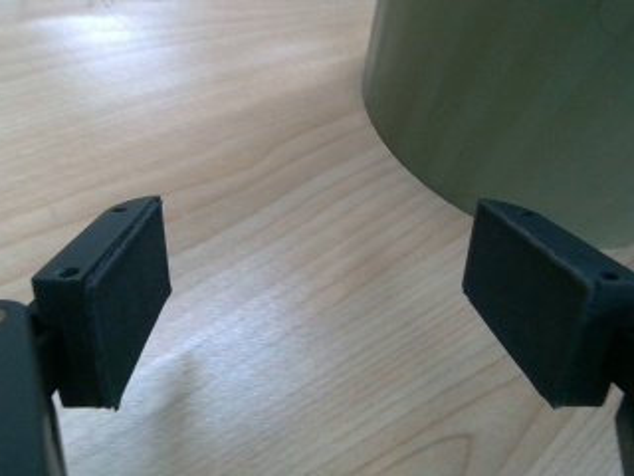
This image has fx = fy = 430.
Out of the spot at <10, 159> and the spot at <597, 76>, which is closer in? the spot at <597, 76>
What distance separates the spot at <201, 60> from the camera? approx. 207 mm
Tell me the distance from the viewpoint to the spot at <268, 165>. approx. 176 mm
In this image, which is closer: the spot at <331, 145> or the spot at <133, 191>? the spot at <133, 191>
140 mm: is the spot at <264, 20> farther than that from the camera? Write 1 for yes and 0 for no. 1
